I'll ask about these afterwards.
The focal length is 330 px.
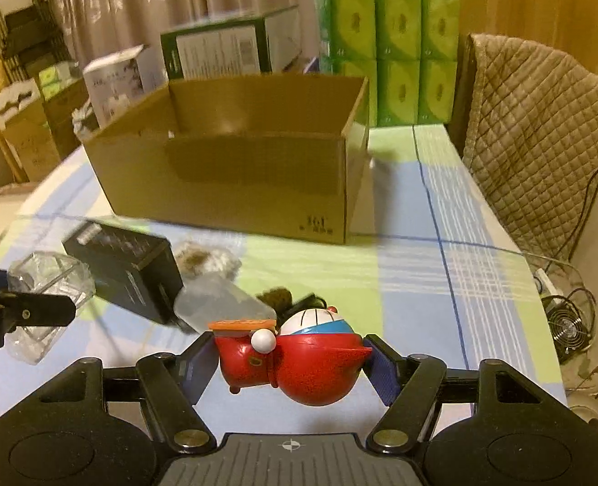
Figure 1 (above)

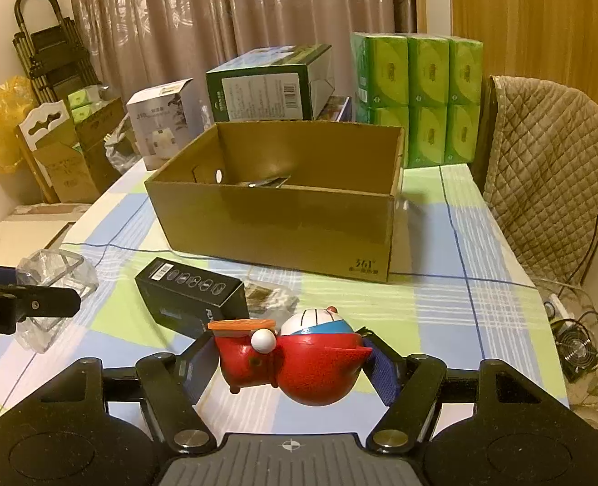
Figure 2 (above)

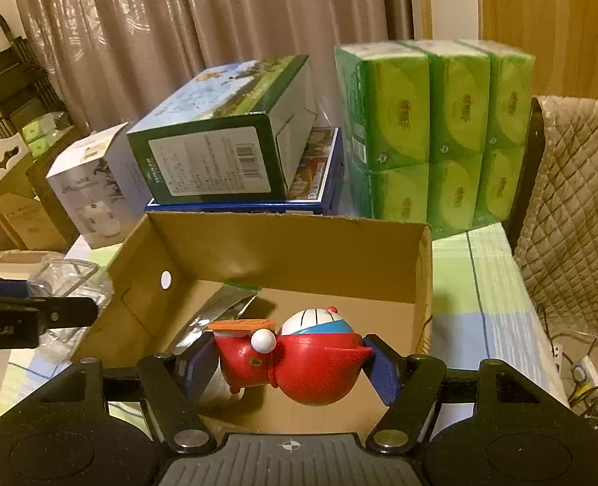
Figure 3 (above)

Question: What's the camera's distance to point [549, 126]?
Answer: 38.1 centimeters

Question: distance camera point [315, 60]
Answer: 122.4 centimeters

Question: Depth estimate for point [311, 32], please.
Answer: 114.3 centimeters

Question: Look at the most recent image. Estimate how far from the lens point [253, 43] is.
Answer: 118.8 centimeters

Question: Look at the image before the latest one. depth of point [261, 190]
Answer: 38.1 centimeters

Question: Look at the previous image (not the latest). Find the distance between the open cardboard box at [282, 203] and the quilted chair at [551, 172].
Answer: 67.0 centimeters

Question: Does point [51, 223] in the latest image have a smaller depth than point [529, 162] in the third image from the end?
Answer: no

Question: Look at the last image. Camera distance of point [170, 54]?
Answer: 128.0 centimeters

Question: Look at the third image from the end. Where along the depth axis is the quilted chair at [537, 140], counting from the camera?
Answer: 59.0 centimeters

